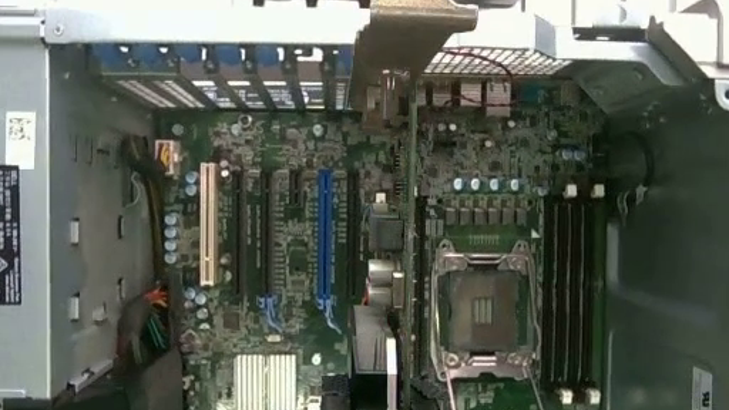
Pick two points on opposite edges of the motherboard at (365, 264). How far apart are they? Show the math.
True size: about 31.7 cm
Edge pixels: (165, 264), (602, 264)
Apparent size = 602 - 165 = 437 px
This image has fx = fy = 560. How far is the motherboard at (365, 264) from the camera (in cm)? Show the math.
Depth = focal length * true size / apparent size = 560 * 31.7 / 437 = 40.6 cm
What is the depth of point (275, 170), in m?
0.404
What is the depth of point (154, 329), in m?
0.366
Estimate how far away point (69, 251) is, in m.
0.276
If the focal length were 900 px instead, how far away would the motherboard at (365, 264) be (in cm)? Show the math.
Depth = focal length * true size / apparent size = 900 * 31.7 / 437 = 65.3 cm
